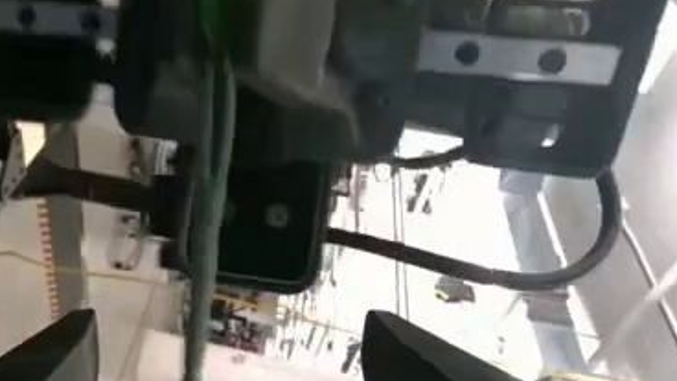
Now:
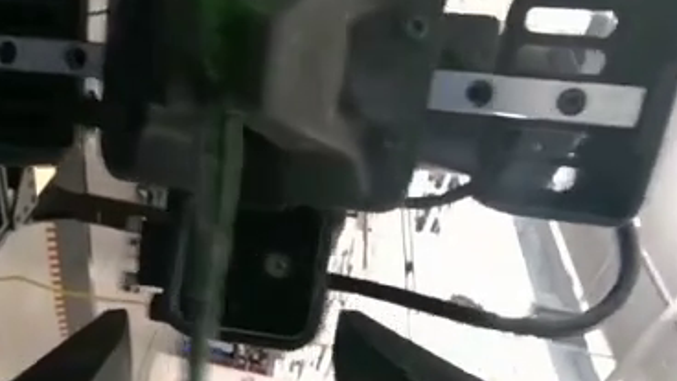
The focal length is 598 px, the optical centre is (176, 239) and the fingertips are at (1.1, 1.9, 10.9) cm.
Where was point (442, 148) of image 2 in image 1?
[432, 108]
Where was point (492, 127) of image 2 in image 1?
[479, 88]
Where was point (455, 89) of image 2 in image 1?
[444, 50]
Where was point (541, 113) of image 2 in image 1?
[524, 72]
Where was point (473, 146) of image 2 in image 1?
[462, 106]
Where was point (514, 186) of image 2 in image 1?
[500, 145]
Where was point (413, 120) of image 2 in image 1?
[401, 78]
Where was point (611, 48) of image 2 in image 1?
[593, 11]
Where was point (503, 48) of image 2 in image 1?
[491, 11]
